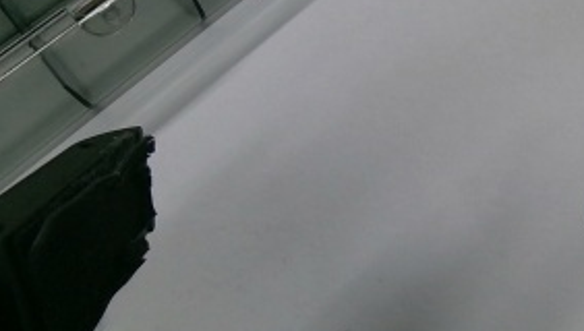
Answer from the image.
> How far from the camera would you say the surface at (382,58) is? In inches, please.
7.0 inches.
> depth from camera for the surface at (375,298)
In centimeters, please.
14.6 centimeters.
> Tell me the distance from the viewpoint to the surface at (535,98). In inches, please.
6.2 inches.
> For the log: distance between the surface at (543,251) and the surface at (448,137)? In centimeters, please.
5.0 centimeters.
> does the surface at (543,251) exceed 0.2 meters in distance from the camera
No.
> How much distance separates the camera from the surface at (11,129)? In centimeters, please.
17.6 centimeters.
